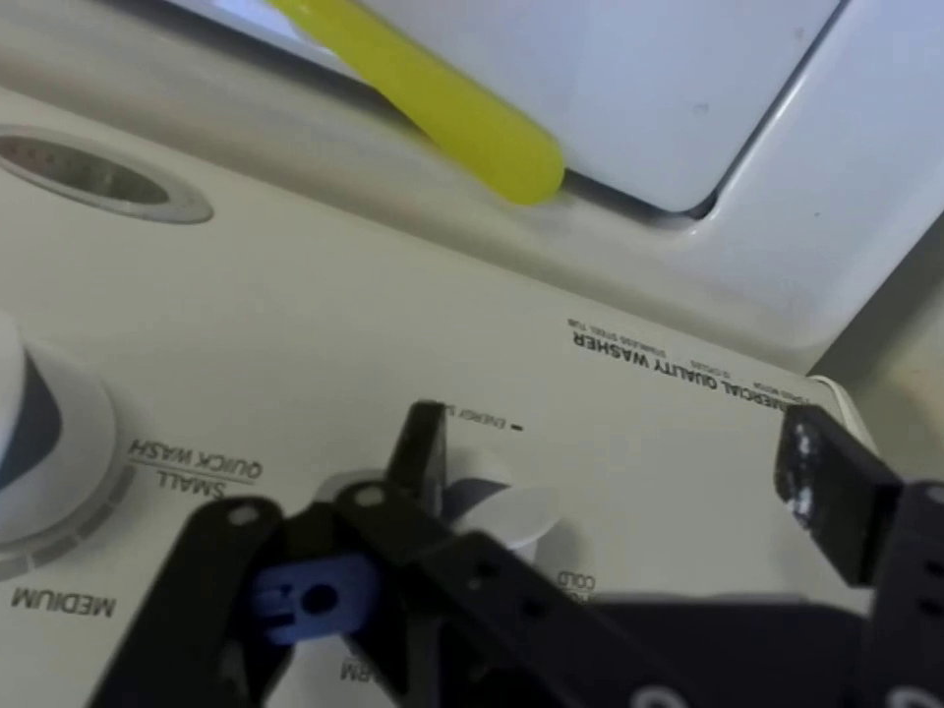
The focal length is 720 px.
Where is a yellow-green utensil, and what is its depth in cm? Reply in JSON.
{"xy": [459, 113], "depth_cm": 20.7}
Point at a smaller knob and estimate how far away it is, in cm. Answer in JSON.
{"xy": [511, 512], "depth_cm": 15.8}
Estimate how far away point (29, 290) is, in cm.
14.5
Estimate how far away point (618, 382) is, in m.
0.213
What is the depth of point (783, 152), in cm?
23.8
